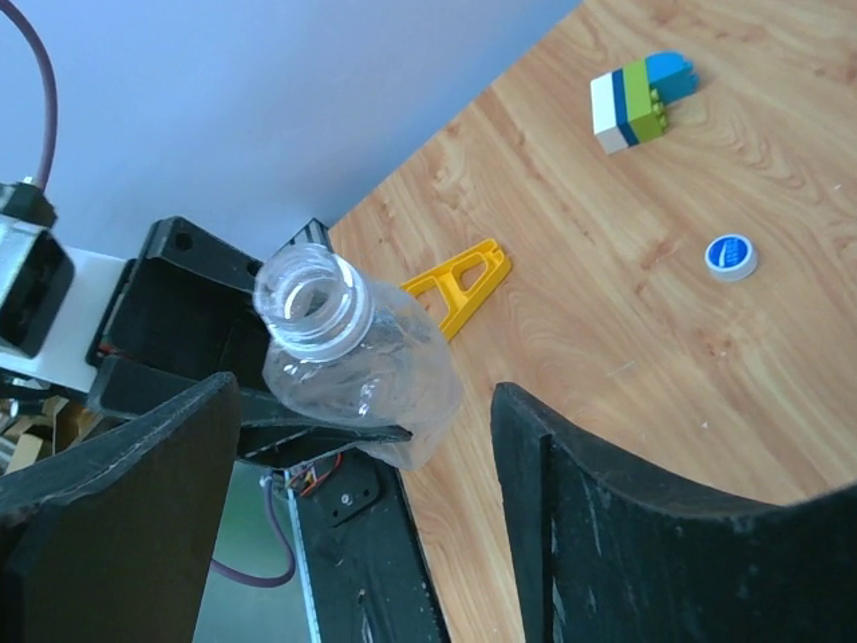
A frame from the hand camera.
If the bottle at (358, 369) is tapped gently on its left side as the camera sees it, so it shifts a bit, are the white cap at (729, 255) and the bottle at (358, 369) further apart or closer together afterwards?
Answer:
Closer together.
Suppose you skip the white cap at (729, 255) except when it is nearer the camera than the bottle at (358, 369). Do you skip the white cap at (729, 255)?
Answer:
Yes.
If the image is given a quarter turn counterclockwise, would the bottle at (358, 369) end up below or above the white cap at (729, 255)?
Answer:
Below.
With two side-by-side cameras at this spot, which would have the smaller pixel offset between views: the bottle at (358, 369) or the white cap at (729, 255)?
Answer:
The white cap.
